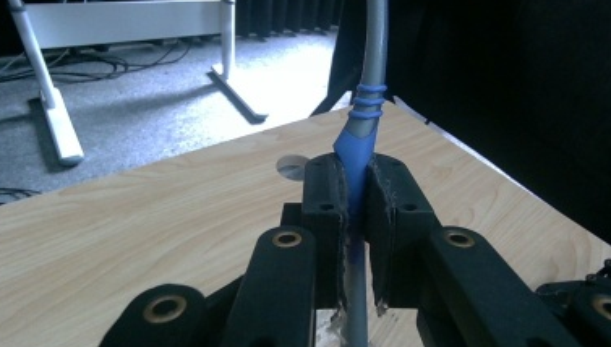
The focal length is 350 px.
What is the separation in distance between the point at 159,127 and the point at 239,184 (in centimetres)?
116.7

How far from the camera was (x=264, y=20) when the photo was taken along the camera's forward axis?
2.23 meters

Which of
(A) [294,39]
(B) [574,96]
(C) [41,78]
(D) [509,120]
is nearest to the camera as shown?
(B) [574,96]

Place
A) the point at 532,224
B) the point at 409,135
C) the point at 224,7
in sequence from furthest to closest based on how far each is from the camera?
the point at 224,7 → the point at 409,135 → the point at 532,224

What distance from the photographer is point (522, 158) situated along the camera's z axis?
47.65 inches

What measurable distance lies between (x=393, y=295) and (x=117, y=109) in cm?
163.9

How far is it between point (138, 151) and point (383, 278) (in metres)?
1.38

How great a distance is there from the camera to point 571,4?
993 mm

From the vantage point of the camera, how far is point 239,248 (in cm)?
33.0

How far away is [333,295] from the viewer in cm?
8.3

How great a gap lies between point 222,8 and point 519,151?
1.31m

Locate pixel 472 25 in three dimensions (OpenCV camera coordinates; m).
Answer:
(0.602, -0.535, 1.236)

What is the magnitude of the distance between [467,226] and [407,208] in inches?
14.08

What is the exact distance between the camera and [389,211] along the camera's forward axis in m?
0.08

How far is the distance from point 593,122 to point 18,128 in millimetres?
1930

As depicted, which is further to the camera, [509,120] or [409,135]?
[509,120]

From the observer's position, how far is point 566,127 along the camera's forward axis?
3.532 ft

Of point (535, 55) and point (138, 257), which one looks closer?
point (138, 257)

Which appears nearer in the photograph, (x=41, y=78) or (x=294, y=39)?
(x=41, y=78)

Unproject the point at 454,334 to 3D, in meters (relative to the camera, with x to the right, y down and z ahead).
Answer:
(0.029, 0.031, 0.067)

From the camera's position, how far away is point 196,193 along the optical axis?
37.7cm

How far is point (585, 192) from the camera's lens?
3.517 feet

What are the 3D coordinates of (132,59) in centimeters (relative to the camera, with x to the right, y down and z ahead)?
(-89.5, -59.0, 183.3)
